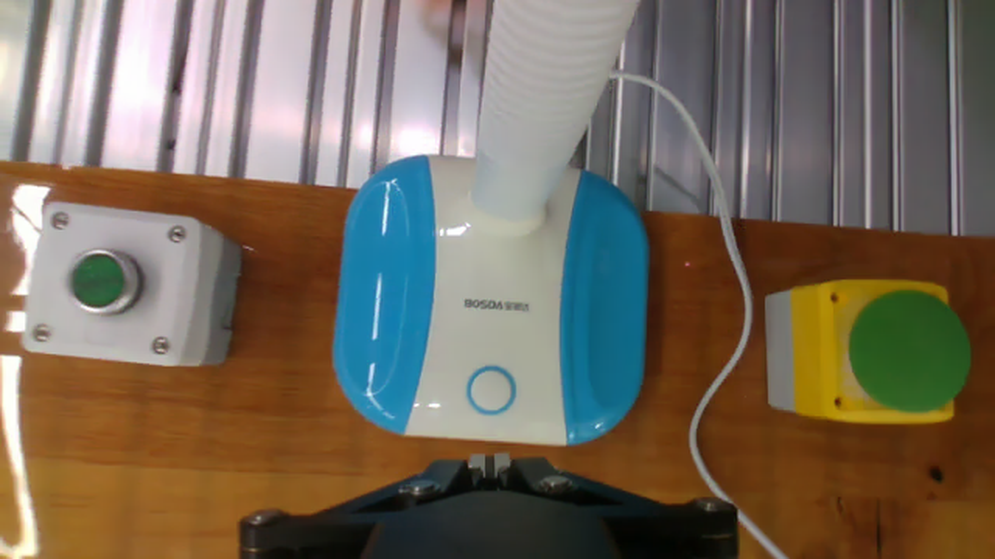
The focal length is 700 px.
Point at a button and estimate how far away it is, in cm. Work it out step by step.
Pixel: (492, 382)
Edge pixels: (467, 390), (515, 390)
Span in the image = 515 - 467 = 48 px
Physical span ≈ 2.6 cm
Depth = focal length · physical span / span in the image = 700 · 2.6 / 48 = 37.9 cm
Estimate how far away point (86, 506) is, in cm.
37.6
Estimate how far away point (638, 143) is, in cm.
43.0
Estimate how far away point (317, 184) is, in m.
0.410
